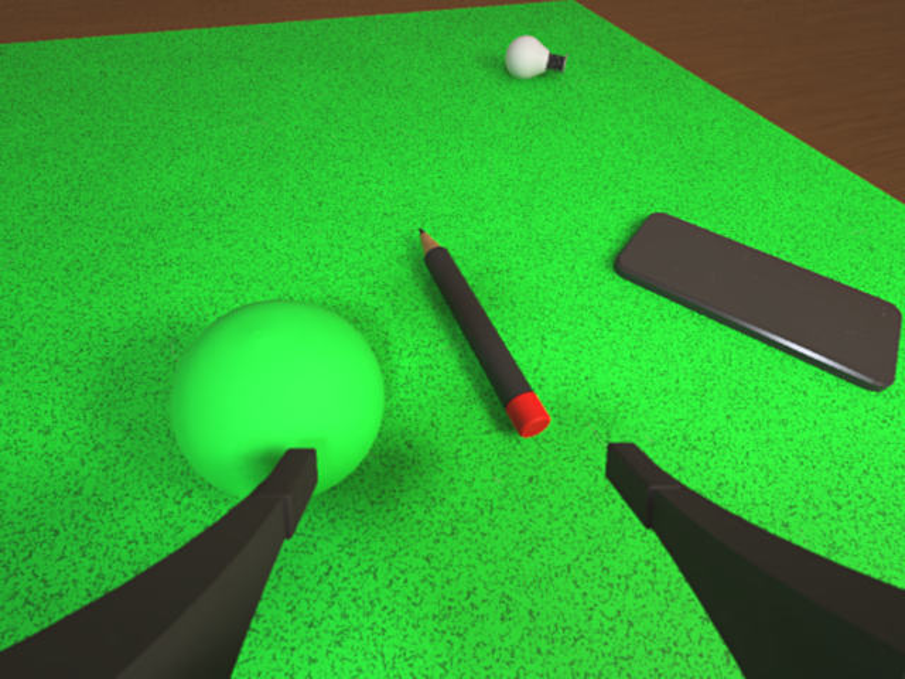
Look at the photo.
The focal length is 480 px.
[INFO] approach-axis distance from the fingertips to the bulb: 33.9 centimetres
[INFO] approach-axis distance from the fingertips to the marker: 9.4 centimetres
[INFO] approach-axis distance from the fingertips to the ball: 1.0 centimetres
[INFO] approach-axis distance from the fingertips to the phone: 12.9 centimetres
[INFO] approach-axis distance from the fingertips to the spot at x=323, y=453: 1.4 centimetres
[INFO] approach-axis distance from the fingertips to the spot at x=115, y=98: 31.1 centimetres
